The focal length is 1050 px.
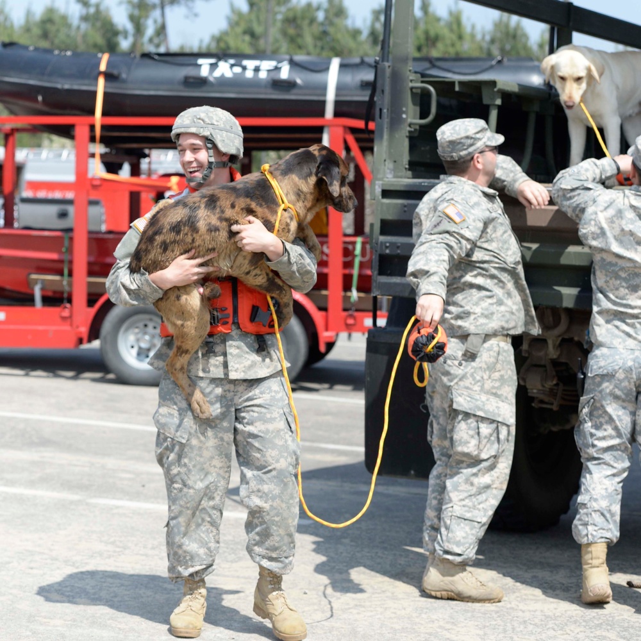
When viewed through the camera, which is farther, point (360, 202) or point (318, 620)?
point (360, 202)

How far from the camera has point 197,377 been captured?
3627 millimetres

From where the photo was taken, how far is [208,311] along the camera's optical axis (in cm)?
358

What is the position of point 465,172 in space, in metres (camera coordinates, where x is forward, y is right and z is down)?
(4.17, 0.58, -0.59)

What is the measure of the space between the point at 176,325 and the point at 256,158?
13564 mm

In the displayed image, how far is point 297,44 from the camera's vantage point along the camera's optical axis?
31000 millimetres

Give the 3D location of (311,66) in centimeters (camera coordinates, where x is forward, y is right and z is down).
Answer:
(980, -8, -237)

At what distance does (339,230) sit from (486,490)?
5.45 m

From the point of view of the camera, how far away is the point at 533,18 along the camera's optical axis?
17.7ft

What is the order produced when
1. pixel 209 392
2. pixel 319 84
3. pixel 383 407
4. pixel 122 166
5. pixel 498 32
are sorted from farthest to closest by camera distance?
pixel 498 32, pixel 122 166, pixel 319 84, pixel 383 407, pixel 209 392

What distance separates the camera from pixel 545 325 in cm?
446

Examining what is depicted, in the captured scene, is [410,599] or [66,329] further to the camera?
[66,329]

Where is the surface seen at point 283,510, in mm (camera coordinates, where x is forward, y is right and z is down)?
(3584, -128, 647)

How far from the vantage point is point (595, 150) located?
18.7 ft

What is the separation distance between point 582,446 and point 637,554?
1110 mm

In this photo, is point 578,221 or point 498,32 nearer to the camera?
point 578,221

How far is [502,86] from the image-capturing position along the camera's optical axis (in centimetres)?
507

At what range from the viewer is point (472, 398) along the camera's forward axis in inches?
158

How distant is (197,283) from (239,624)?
125 centimetres

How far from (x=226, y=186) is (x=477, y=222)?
3.30 feet

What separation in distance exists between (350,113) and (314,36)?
74.4ft

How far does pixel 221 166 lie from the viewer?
373cm

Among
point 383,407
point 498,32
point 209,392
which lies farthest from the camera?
point 498,32
